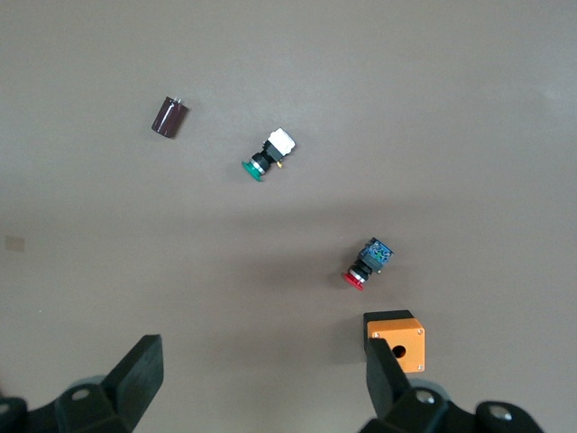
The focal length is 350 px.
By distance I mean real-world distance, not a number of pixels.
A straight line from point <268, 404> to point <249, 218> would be 32.6 cm long.
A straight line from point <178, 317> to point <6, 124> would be 38.6 cm long.
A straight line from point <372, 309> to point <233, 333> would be 23.1 cm long.
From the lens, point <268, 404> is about 59.6 cm away.
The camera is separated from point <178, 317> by 56.6 cm.
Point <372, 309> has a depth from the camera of 56.5 cm.
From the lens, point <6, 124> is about 51.1 cm away.
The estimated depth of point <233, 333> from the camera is 57.2 cm.
